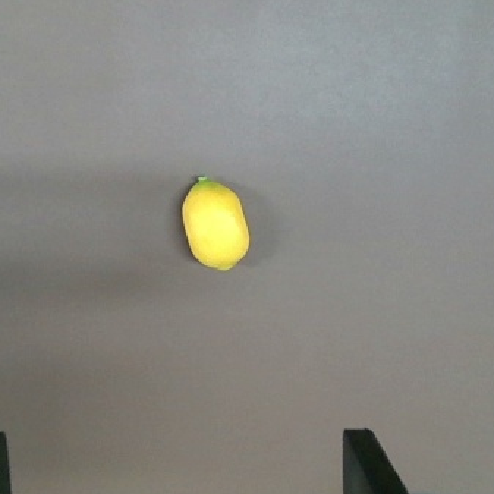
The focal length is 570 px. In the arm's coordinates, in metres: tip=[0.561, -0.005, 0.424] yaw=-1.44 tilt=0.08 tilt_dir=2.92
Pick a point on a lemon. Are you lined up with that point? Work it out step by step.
Lemon: pixel (213, 213)
Going straight down, the gripper lands at: (209, 218)
Error right in the image ≈ 0.003 m
Error up in the image ≈ 0.005 m
Image right, in the arm's axes = (cos(yaw), sin(yaw)) = (cos(-1.44), sin(-1.44)) = (0.130, -0.991)
Image up, in the arm's axes = (-sin(yaw), cos(yaw)) = (0.991, 0.130)
Move = error right × image right + error up × image up = 0.003 × (0.130, -0.991) + 0.005 × (0.991, 0.130) = (0.005, -0.002) m
Goal = tip + move = (0.561, -0.005) + (0.005, -0.002) = (0.566, -0.007) m
Distance to move = √(0.005² + (-0.002)²) = 0.005 m
Lined up (within 0.02 m)? 0.005 < 0.02, so yes
